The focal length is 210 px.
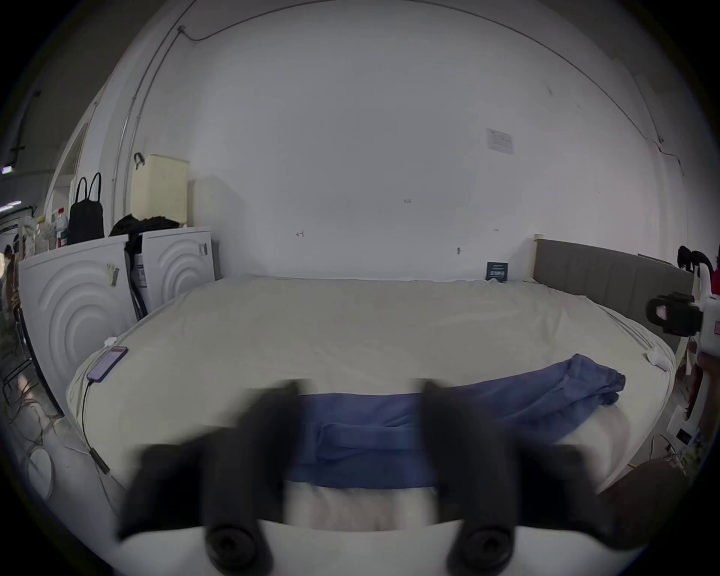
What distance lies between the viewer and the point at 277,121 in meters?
1.051

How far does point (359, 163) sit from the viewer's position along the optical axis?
112.8 cm

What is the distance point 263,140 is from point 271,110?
242 millimetres

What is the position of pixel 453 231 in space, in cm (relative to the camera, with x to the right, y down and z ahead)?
(57.7, -35.4, 121.3)

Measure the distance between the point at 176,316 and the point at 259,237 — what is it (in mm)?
819

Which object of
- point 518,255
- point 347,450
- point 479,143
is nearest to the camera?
point 347,450

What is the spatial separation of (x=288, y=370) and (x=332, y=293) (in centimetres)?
51.2

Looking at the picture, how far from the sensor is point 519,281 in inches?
44.52

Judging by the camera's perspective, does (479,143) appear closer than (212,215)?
Yes

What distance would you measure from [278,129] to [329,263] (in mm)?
975

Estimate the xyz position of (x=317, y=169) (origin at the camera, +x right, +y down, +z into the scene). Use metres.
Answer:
(-0.261, -0.724, 1.144)

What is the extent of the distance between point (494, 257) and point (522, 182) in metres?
0.604

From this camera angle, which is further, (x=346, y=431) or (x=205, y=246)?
(x=205, y=246)

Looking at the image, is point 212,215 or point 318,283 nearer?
point 318,283

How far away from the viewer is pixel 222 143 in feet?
3.571

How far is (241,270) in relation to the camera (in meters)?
1.331

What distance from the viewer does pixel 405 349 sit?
47.2 centimetres

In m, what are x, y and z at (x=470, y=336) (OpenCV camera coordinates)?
(0.297, 0.130, 0.517)

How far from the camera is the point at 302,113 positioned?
1.038 metres

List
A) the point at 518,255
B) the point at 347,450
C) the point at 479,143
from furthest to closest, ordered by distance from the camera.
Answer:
the point at 518,255
the point at 479,143
the point at 347,450

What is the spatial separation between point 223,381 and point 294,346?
0.188 metres

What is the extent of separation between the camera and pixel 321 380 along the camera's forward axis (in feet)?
1.209

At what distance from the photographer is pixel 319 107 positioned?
1.024m
